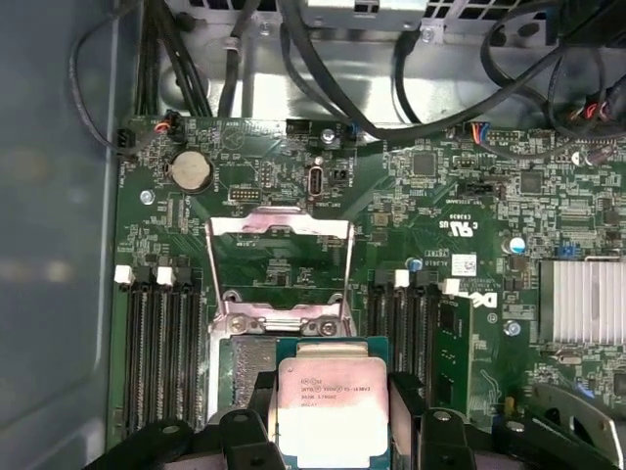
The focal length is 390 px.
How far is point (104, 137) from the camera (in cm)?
19.5
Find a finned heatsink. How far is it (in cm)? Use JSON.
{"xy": [582, 299], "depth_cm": 19.7}
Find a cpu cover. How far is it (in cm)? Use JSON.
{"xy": [280, 219], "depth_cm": 20.2}
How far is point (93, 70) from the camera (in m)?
0.182
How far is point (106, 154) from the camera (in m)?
0.197
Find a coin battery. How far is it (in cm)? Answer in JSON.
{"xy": [188, 171], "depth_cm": 20.0}
